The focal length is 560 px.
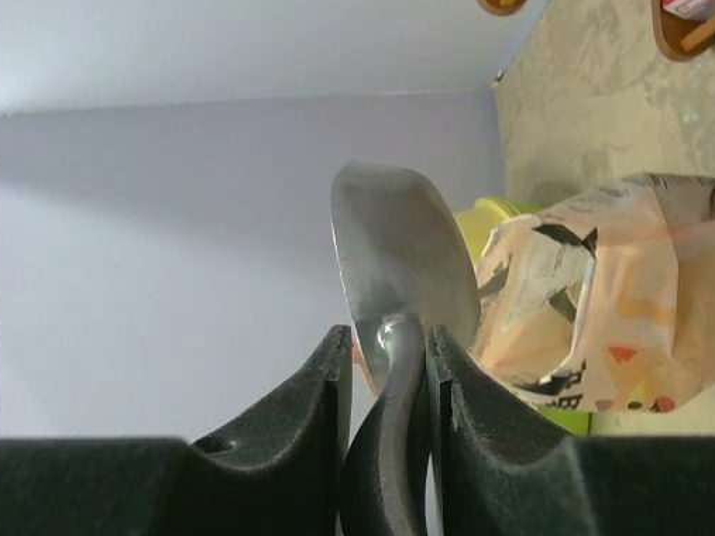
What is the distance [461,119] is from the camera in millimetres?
1029

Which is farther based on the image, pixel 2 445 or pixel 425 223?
pixel 425 223

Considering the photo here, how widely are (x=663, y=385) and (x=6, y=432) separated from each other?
1048 millimetres

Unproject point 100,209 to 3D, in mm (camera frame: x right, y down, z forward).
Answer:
(-457, -104, 1016)

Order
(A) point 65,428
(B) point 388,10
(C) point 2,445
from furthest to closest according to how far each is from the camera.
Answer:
(A) point 65,428
(B) point 388,10
(C) point 2,445

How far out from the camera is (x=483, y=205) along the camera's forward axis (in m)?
0.757

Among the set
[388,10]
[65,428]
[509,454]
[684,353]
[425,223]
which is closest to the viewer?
[509,454]

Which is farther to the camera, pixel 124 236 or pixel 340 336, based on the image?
pixel 124 236

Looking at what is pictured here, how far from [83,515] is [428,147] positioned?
1030 millimetres

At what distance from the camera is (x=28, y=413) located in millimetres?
985

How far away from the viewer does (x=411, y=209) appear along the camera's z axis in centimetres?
17.8

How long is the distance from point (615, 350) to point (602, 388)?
0.030 m

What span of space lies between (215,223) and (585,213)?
792 mm

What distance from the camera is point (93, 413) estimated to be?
3.231 ft

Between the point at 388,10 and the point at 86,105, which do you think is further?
the point at 86,105

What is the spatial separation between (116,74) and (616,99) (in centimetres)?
75.8

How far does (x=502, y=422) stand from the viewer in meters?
0.081

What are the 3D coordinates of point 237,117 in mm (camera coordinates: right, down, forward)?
(-218, -274, 1030)

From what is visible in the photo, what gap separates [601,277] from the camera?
29.9cm

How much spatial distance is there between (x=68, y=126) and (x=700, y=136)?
1.012 metres

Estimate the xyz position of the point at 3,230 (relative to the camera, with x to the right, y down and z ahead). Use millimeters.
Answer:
(-625, -66, 1013)

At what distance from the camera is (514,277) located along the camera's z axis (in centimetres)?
36.6

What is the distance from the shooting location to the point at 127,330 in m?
0.997
